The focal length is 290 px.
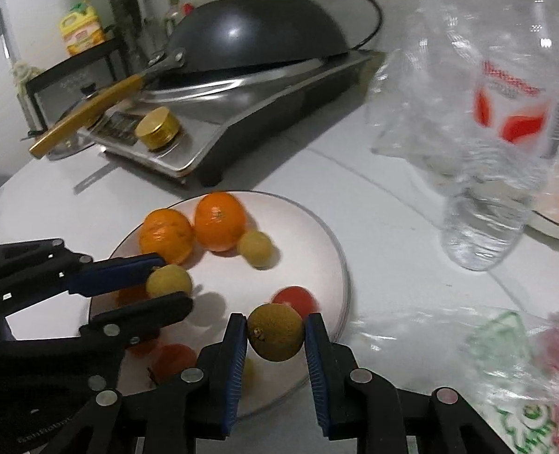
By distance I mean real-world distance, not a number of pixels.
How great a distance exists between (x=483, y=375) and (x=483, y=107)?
161 millimetres

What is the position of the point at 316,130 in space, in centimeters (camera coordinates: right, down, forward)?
(5.0, -12.9, 36.4)

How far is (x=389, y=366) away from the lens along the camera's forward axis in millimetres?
144

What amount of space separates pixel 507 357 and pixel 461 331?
0.131 ft

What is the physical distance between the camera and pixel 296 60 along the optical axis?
1.038ft

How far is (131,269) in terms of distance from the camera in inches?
5.62

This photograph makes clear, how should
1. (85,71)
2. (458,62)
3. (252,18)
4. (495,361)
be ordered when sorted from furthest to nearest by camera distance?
(85,71)
(252,18)
(458,62)
(495,361)

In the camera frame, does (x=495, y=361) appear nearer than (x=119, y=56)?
Yes

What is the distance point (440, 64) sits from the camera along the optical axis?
7.17 inches

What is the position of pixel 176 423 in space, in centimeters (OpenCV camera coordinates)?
(-2.5, 4.7, 5.4)

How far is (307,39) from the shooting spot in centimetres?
31.7

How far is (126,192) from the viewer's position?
1.042ft

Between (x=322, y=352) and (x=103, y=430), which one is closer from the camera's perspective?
(x=103, y=430)

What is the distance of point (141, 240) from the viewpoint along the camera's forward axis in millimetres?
192

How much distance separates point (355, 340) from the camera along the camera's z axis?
0.162 metres

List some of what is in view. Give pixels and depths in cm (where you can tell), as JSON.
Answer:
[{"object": "darker brown round fruit", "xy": [277, 331], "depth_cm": 10.7}, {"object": "printed bag", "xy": [525, 388]}]

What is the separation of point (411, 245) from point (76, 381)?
0.233 m

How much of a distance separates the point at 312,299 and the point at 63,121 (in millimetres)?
363
